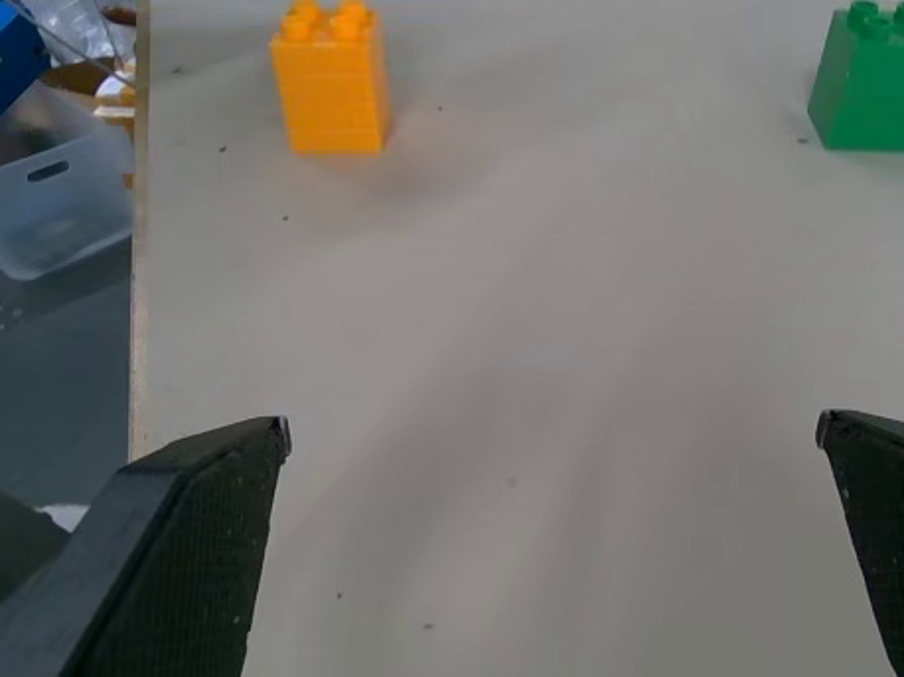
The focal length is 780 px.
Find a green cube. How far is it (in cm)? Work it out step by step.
Location: (877, 75)
Opposite edges: (859, 151), (900, 3)
Span in the image = sqrt((900 - 859)**2 + (151 - 3)**2) = 154 px
Actual span ~ 5.0 cm
Distance from the camera = focal length * actual span / span in the image = 780 * 5.0 / 154 = 25.3 cm
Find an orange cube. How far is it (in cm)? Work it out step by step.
Location: (332, 79)
Opposite edges: (275, 75), (385, 75)
Span in the image = 385 - 275 = 110 px
Actual span ~ 3.5 cm
Distance from the camera = focal length * actual span / span in the image = 780 * 3.5 / 110 = 24.8 cm
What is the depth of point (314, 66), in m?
0.247
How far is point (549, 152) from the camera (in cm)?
26.9
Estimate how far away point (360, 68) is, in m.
0.249
